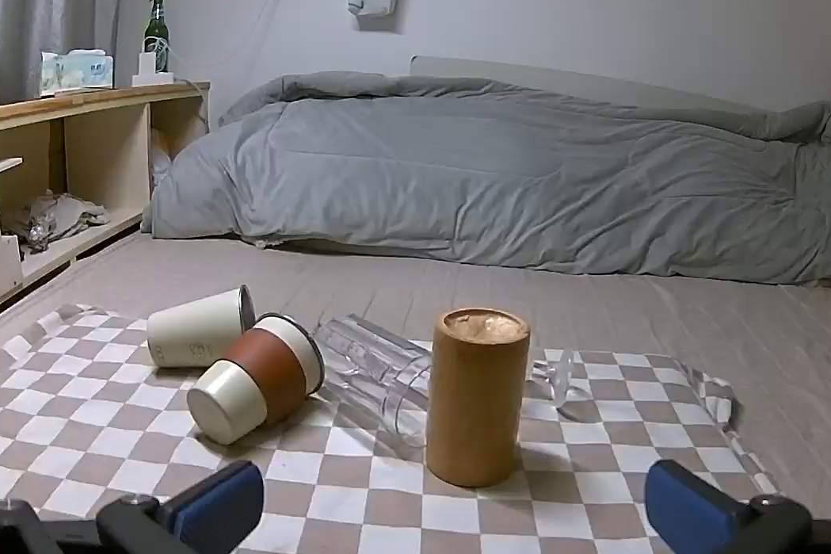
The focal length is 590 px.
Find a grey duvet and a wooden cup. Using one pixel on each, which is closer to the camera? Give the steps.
Grey duvet: pixel (461, 170), depth ~ 121.0 cm
Wooden cup: pixel (478, 345), depth ~ 40.0 cm
Compare the depths: 40.0 < 121.0
Answer: wooden cup
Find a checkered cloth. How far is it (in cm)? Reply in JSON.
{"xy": [70, 421], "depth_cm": 44.1}
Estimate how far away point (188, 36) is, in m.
1.38
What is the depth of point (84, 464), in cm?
39.7
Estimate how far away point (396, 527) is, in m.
0.39
